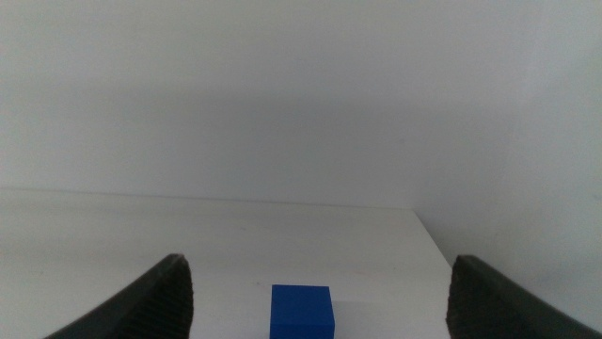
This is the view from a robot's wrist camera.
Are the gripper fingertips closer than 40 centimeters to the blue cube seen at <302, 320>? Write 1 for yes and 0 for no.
1
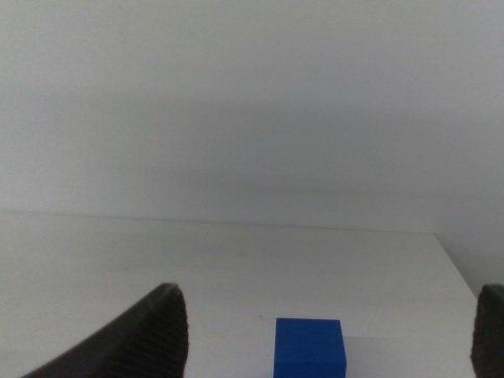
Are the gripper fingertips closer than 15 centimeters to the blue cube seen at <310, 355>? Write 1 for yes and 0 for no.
0
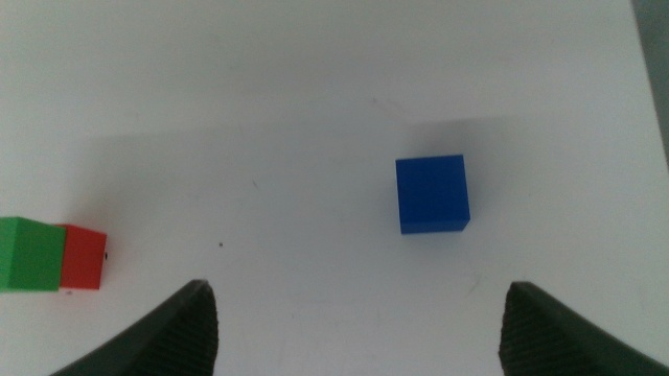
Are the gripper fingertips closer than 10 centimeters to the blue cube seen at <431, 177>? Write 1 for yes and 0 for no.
0
